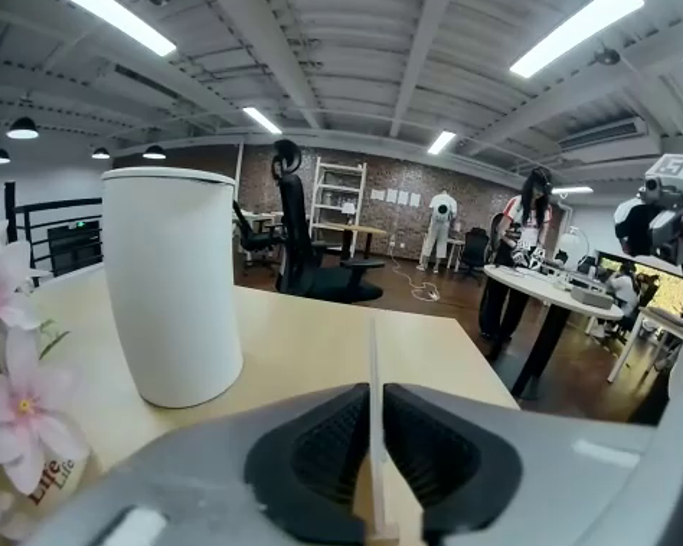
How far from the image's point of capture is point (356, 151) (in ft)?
13.845

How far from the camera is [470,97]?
2.134 meters

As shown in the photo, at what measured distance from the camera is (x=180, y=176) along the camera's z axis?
14.1 centimetres

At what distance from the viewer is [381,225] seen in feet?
15.173

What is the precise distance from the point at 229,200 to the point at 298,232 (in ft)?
2.834

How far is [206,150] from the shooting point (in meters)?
4.296

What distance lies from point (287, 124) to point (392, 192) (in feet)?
8.704

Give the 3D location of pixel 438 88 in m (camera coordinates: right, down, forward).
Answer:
(1.213, -2.450, 2.173)

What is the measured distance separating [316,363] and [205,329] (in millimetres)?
146

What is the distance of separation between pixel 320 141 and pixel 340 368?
4.873 m

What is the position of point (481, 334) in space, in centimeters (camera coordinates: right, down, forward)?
(140.2, 63.6, 188.4)

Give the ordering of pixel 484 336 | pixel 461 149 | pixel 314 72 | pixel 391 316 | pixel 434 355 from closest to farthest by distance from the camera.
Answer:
pixel 434 355, pixel 391 316, pixel 484 336, pixel 314 72, pixel 461 149

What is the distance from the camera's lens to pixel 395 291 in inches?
110.71

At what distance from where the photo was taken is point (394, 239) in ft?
15.359

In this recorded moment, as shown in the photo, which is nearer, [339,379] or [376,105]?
[339,379]

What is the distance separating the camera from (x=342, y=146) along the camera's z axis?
4.184 meters

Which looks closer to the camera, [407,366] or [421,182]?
[407,366]
